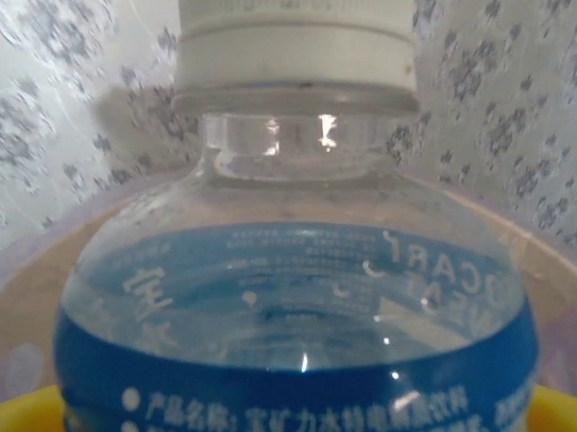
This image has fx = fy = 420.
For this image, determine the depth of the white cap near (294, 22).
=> Estimated at 3.4 inches.
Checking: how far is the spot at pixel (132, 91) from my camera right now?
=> Looks like 10.8 inches.
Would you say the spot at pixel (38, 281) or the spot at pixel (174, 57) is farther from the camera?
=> The farther one is the spot at pixel (174, 57).
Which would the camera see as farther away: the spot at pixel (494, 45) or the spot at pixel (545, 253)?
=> The spot at pixel (494, 45) is the farther one.
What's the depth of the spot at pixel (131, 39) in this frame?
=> I'd estimate 10.0 inches.
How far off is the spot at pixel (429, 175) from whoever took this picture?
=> It's about 15.8 inches away.
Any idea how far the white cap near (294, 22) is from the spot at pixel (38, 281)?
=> I'd say 6.3 inches.
